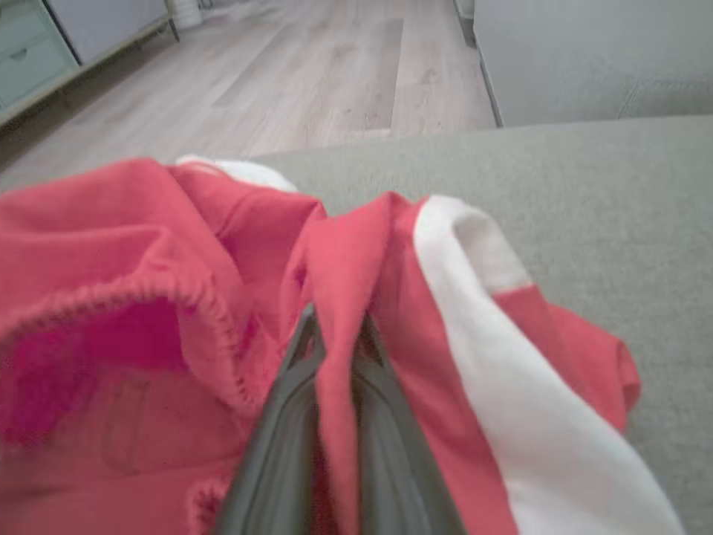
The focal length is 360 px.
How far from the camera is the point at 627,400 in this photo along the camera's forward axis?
11.4 cm

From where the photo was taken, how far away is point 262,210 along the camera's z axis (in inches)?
5.21

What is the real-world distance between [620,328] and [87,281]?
188 mm

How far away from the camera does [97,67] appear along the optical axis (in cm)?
219.5

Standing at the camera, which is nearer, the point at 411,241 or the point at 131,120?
the point at 411,241

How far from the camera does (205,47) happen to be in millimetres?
2124

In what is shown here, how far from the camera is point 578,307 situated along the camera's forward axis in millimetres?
155

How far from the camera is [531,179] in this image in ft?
0.737

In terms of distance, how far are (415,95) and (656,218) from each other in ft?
3.927

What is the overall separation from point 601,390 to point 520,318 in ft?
0.133

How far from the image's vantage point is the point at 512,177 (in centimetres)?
22.9

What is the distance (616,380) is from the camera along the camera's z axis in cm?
10.8

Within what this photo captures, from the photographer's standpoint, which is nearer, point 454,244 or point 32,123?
point 454,244

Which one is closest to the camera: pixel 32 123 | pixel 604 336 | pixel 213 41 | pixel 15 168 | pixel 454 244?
pixel 454 244

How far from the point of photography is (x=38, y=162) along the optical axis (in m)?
1.343

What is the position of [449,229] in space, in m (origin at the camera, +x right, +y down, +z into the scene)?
(0.023, -0.009, 0.091)

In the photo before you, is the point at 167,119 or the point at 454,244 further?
the point at 167,119

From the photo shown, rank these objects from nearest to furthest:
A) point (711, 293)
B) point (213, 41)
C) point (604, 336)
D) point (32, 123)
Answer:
point (604, 336), point (711, 293), point (32, 123), point (213, 41)

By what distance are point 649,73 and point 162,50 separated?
8.809 feet

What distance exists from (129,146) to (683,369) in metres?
1.595

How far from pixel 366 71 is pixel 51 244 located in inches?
61.86

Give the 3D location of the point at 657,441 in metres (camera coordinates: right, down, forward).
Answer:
(0.097, 0.056, 0.116)

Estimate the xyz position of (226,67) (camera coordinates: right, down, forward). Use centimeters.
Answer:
(-64.9, -99.9, 179.7)
